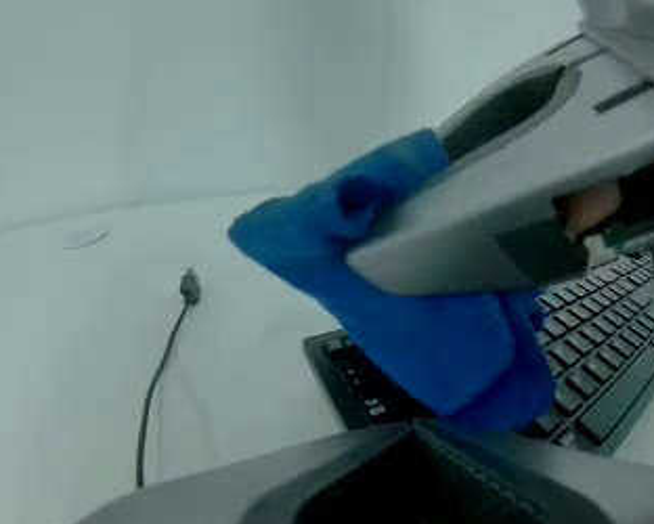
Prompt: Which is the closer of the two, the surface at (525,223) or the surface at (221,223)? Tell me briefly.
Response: Closer: the surface at (525,223)

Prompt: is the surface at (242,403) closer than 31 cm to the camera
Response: yes

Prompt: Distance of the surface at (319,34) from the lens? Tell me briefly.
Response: Close to 38.6 cm.

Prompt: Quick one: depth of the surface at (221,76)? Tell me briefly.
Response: It's roughly 37.8 cm from the lens.

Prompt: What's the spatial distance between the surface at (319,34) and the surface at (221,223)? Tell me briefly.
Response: I get 28.4 cm.

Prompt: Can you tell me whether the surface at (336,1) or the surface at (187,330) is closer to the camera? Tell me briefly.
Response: The nearer one is the surface at (187,330).

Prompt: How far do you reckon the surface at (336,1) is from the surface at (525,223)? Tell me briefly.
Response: About 45.4 cm apart.

